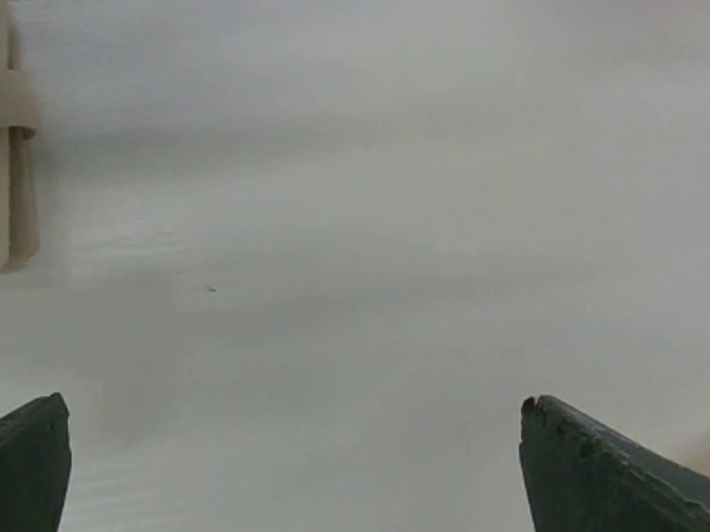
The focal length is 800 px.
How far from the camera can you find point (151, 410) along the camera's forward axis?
253 millimetres

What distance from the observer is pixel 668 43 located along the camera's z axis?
35.5cm

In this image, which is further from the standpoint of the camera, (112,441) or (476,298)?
(476,298)

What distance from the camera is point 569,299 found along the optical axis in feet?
0.988

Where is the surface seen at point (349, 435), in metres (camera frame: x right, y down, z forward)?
(-0.002, 0.057, 0.265)

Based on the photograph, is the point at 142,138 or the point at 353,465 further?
the point at 142,138

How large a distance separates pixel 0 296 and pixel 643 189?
245mm

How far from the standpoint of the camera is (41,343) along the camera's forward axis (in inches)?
9.94

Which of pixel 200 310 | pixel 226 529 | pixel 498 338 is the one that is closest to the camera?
pixel 226 529

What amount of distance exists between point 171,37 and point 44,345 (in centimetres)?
12.7

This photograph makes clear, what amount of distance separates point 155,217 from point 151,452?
8.2cm

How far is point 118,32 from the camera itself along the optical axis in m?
0.298

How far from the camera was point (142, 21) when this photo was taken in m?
0.302

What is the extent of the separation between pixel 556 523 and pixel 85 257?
0.626 ft

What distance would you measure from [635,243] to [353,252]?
0.113m

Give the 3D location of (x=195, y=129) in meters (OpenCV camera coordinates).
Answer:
(-0.059, -0.050, 0.291)

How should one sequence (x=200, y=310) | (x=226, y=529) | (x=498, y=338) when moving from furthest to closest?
(x=498, y=338), (x=200, y=310), (x=226, y=529)

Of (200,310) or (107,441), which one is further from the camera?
(200,310)

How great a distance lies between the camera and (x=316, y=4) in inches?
12.65

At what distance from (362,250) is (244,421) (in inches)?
2.96

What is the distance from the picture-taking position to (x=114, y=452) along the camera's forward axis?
0.246 m

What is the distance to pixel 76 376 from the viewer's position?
0.251 meters

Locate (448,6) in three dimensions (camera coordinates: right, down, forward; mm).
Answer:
(37, -105, 335)
